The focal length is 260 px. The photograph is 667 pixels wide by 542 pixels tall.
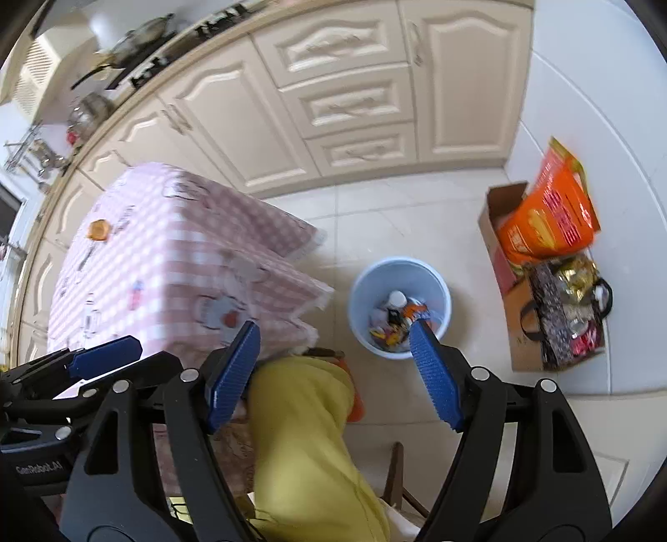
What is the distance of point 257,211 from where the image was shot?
407 mm

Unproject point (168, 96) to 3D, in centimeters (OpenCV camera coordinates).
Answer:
(-57.0, -54.6, 61.3)

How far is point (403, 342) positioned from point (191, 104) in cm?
104.3

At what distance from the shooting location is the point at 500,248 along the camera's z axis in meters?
0.63

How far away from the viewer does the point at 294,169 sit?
1.01 m

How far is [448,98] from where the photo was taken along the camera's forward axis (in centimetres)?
65.6

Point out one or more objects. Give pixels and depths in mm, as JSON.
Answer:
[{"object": "orange bag", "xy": [546, 213], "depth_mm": 524}, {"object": "pink checked tablecloth", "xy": [167, 250], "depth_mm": 213}, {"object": "pale blue bin", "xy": [443, 288], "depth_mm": 557}]

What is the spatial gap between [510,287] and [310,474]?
0.71 m

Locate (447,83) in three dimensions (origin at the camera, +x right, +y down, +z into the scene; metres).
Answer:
(0.345, -0.534, 0.606)

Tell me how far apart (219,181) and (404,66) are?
0.90 metres

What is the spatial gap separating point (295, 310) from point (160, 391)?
1.142 feet

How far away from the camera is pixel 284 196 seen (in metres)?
1.18

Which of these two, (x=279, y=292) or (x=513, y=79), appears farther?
(x=513, y=79)

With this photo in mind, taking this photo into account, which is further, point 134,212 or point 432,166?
point 432,166

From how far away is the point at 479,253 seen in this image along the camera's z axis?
82.2 centimetres

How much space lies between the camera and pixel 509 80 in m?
0.53

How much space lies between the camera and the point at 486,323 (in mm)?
720

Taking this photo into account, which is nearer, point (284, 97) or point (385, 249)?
point (284, 97)
